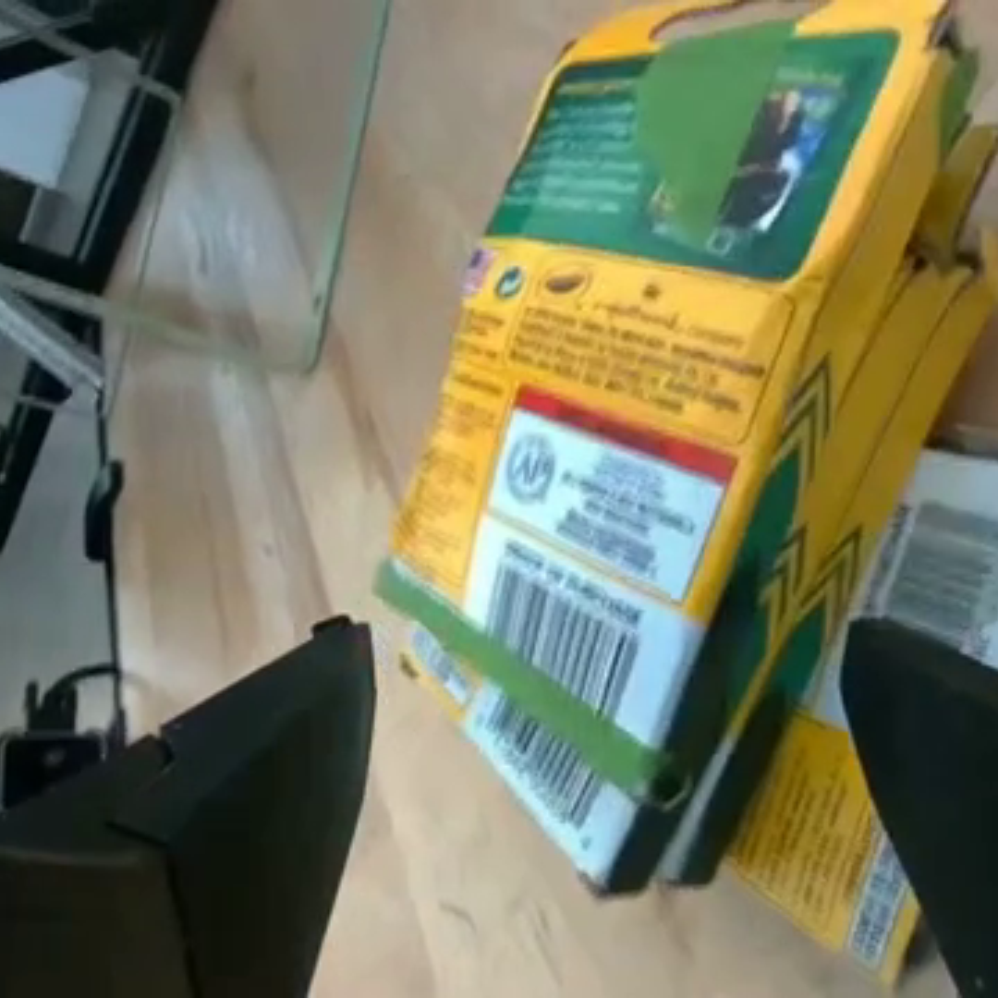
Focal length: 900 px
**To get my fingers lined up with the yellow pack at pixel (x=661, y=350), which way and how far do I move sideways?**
7 mm to the right

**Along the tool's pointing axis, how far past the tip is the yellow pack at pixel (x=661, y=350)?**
16 mm

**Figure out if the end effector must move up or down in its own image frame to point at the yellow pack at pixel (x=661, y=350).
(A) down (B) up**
B

